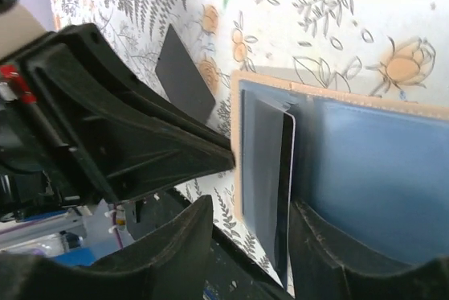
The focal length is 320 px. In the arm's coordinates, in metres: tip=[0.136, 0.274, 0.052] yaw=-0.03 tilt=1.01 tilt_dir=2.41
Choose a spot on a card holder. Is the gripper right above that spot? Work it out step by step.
Card holder: at (409, 178)
Spot straight below the gripper: (287, 190)
Error right in the picture ≈ 0.056 m
Error up in the picture ≈ 0.021 m
Picture right, in the arm's axes = (cos(yaw), sin(yaw)) = (cos(-0.03), sin(-0.03)) = (1.000, -0.030)
Picture up, in the arm's axes = (-sin(yaw), cos(yaw)) = (0.030, 1.000)
Move = error right × picture right + error up × picture up = 0.056 × (1.000, -0.030) + 0.021 × (0.030, 1.000) = (0.057, 0.019) m
Goal = tip + move = (0.136, 0.274) + (0.057, 0.019) = (0.193, 0.293) m
Length of the move = √(0.057² + 0.019²) = 0.060 m
Lined up (within 0.02 m)? 0.060 ≥ 0.02, so no
